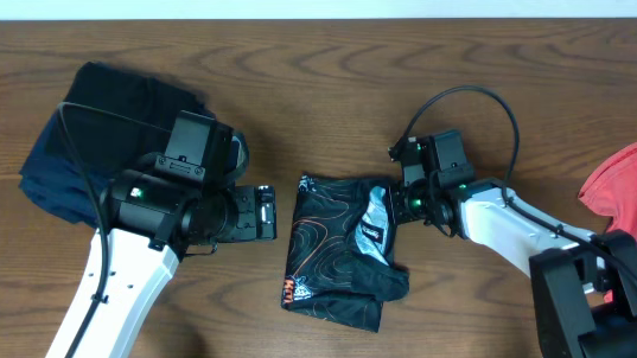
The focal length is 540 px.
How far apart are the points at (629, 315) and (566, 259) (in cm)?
7.6
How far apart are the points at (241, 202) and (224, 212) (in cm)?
4.1
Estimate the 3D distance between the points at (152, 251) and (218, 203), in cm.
15.2
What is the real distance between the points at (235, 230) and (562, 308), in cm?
35.6
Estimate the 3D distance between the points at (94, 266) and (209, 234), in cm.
16.4
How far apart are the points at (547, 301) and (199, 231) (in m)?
0.32
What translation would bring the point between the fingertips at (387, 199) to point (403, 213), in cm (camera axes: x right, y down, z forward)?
1.2, 2.5, -10.1
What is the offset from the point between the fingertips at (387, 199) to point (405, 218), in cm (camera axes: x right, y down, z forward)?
1.4, 3.2, -10.0
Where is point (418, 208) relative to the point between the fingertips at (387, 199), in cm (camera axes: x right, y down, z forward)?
2.8, 1.6, -12.9
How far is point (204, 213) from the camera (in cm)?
51.0
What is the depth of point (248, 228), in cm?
63.4
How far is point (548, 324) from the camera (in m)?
0.49
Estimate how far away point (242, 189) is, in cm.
63.9
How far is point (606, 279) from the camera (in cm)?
51.2
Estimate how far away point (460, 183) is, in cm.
73.0
